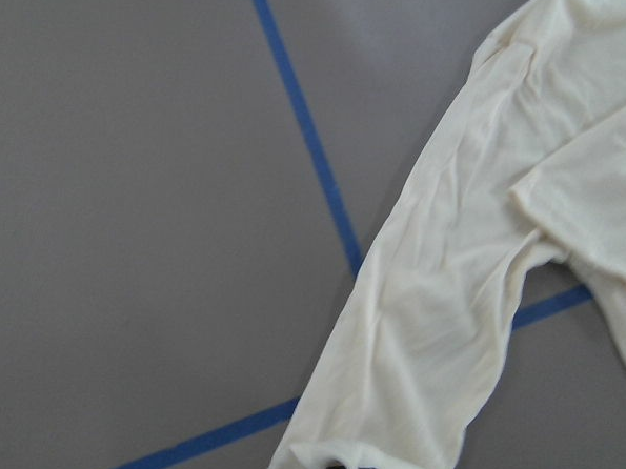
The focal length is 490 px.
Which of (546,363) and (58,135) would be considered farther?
(58,135)

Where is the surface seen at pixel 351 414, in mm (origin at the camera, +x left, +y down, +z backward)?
(-22, 101, -274)

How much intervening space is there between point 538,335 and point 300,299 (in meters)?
0.146

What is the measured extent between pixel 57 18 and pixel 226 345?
0.266 metres

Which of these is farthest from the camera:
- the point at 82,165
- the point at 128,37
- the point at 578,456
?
the point at 128,37

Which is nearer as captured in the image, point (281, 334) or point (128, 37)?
point (281, 334)

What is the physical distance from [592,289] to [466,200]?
9.4cm

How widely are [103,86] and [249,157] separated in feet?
0.378

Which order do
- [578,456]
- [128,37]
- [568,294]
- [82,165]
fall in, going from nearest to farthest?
[578,456]
[568,294]
[82,165]
[128,37]

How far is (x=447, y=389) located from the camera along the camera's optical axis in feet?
0.930

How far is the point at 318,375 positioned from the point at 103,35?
279 millimetres

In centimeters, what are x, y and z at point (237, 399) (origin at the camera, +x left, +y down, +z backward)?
(4.4, 9.6, -28.6)

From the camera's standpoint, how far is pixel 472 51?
349mm

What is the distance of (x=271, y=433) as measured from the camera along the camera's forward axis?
0.281 m

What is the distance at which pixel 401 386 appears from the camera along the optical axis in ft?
0.918

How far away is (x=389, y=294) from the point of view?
295 millimetres

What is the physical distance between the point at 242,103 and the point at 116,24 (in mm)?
113

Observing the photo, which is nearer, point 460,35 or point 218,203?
point 218,203

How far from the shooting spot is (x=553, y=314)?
298 millimetres

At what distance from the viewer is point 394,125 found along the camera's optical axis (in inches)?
13.08

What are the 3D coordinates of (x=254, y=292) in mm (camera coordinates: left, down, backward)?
(36, 36, -302)

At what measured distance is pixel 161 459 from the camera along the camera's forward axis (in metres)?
0.277

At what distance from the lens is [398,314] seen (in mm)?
292
